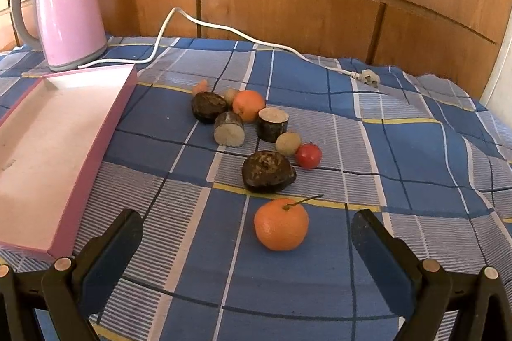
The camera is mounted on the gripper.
Consider two claims. First: the stemmed orange located at (281,223) is farther from the lens than the red tomato located at (308,155). Second: the red tomato located at (308,155) is farther from the lens than the stemmed orange located at (281,223). Which one is correct, the second claim or the first claim?
the second claim

Suppose the lens is sharp at the distance of the small tan fruit located at (288,142). Is the stemmed orange located at (281,223) blurry from being in front of the focus or behind the focus?
in front of the focus

